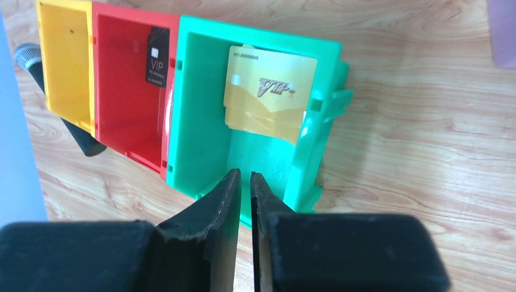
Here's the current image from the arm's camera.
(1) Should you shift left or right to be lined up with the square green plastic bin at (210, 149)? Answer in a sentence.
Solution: Measured against the claw, the square green plastic bin at (210, 149) lies left.
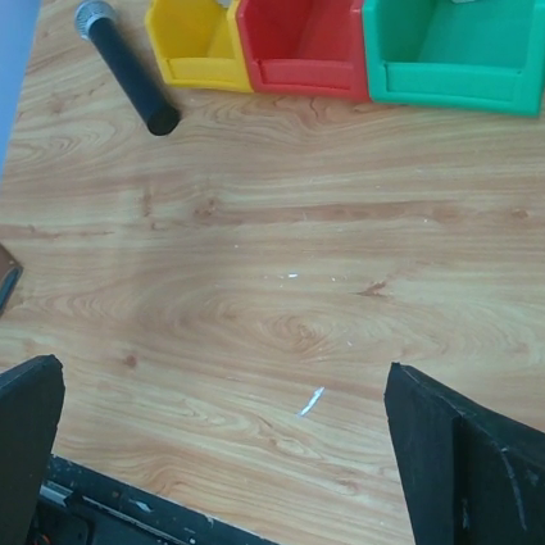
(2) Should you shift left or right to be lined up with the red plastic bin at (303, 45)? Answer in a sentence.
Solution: Measured against the claw, the red plastic bin at (303, 45) lies right.
